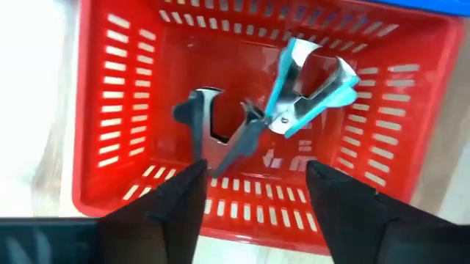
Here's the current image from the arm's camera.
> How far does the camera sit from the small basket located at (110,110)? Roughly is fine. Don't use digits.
thirteen centimetres
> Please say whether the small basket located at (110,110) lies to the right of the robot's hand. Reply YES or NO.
NO
